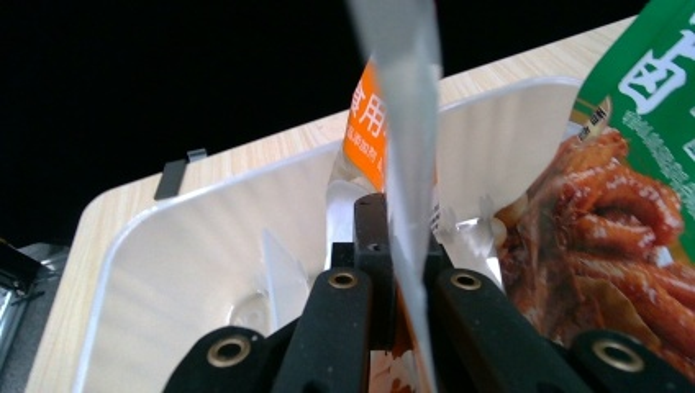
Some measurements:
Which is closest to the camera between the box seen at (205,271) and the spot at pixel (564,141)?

The spot at pixel (564,141)

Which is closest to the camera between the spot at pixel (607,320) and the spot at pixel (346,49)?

The spot at pixel (607,320)

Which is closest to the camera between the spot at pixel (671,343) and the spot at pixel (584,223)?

The spot at pixel (671,343)

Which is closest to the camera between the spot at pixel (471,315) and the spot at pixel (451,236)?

The spot at pixel (471,315)

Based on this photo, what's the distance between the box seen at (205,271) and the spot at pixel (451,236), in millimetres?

151 mm

